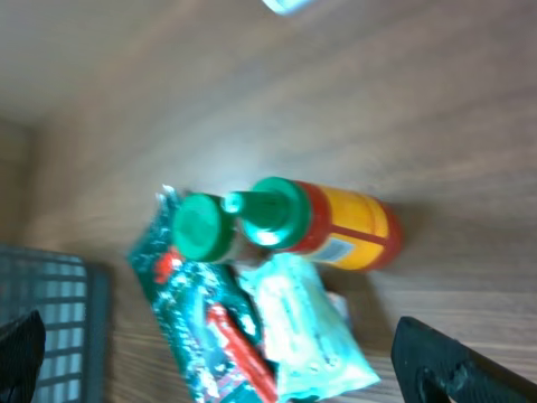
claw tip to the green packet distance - 35.3 cm.
